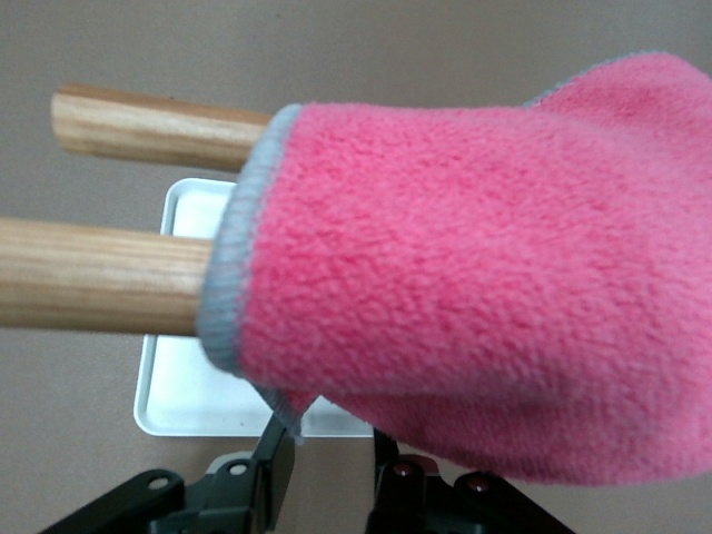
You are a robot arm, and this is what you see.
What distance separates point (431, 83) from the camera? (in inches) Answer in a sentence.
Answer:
Point (431, 83) appears at a camera distance of 9 in.
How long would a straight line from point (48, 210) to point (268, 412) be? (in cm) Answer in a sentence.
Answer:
A string stretched from point (48, 210) to point (268, 412) would measure 12 cm.
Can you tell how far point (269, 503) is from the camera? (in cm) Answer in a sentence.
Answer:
From the lens, point (269, 503) is about 13 cm away.
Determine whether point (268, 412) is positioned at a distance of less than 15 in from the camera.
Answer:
Yes
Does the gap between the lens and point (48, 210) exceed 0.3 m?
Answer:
No
